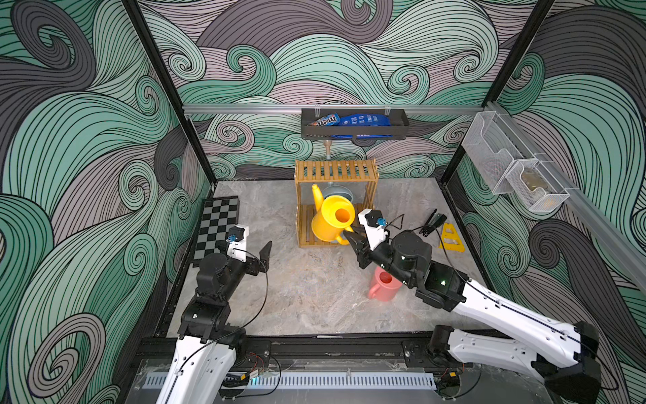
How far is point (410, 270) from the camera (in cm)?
49.5
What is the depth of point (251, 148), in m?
1.140
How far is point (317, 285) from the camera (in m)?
0.889
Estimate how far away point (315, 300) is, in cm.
85.7
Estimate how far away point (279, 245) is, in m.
1.000
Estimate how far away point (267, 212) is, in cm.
110.8
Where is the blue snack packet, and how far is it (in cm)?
(383, 120), 94.2 cm
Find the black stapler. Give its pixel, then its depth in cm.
(437, 219), 105.0 cm
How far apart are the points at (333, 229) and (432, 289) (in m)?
0.256
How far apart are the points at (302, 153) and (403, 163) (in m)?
0.502
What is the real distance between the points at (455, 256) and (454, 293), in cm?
57.5
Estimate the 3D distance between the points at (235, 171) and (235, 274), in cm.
75.9
